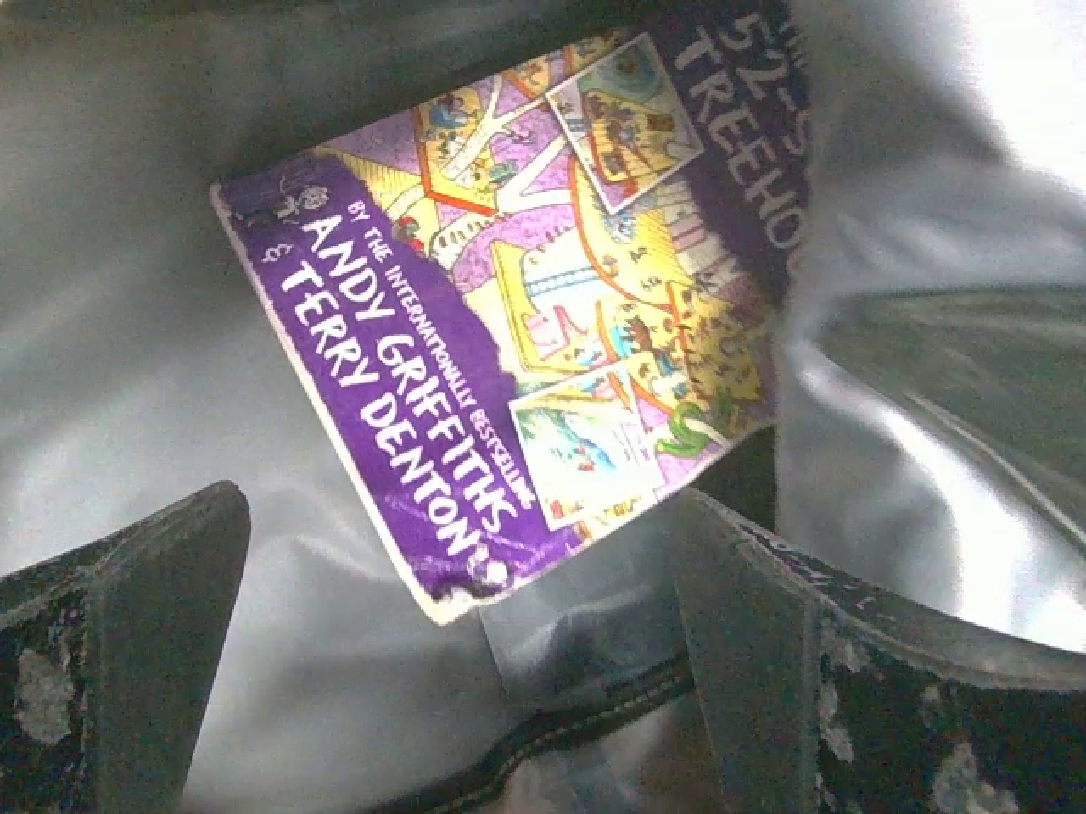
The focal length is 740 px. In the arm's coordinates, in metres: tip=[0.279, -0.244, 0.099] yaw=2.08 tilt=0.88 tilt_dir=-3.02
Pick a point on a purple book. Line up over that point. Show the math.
Purple book: pixel (533, 323)
Where the gripper would land: (389, 462)
Offset right in the image ≈ 0.039 m
Offset up in the image ≈ 0.037 m
Image right, in the arm's axes = (cos(yaw), sin(yaw)) = (cos(2.08), sin(2.08)) = (-0.487, 0.873)
Image up, in the arm's axes = (-sin(yaw), cos(yaw)) = (-0.873, -0.487)
Move = offset right * image right + offset up * image up = 0.039 * (-0.487, 0.873) + 0.037 * (-0.873, -0.487) = (-0.051, 0.016) m
Target = tip + move = (0.279, -0.244) + (-0.051, 0.016) = (0.228, -0.228) m
Distance to move = sqrt((-0.051)^2 + 0.016^2) = 0.053 m
Lined up before moving (within 0.02 m)? 0.053 >= 0.02, so no
